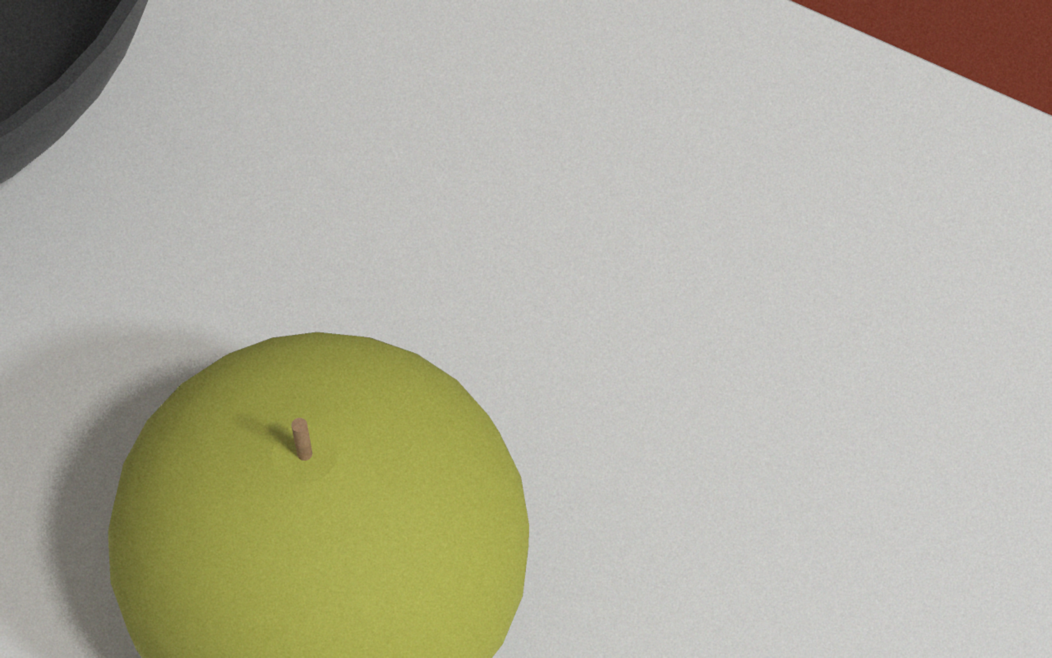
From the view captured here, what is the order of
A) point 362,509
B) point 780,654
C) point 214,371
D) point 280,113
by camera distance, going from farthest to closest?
point 280,113 → point 780,654 → point 214,371 → point 362,509

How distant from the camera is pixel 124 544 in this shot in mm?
324

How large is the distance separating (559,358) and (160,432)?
102 millimetres

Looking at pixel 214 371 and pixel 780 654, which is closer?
pixel 214 371

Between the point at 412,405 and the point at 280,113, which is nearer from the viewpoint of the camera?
the point at 412,405

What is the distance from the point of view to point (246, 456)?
1.033 ft

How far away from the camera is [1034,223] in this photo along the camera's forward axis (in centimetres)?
42.0

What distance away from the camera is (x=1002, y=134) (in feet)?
1.416

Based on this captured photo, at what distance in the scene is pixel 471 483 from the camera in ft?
1.059

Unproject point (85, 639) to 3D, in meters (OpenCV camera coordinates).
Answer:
(-0.084, 0.059, 0.370)

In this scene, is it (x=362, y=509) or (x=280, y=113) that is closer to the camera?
(x=362, y=509)

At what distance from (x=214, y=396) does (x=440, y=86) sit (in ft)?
0.437

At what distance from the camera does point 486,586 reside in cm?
32.3

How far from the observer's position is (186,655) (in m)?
0.317

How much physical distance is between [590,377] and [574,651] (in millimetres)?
59

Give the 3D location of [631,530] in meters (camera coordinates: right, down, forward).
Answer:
(0.021, 0.040, 0.382)

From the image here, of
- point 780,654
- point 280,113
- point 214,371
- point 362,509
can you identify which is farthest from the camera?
point 280,113

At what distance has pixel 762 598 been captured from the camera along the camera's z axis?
37.6cm

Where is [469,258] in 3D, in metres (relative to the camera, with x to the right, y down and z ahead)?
(-0.012, -0.015, 0.413)

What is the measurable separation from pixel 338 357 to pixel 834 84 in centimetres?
16.0

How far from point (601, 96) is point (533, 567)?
11.5 centimetres

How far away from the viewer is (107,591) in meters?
0.374

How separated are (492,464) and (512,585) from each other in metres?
0.021
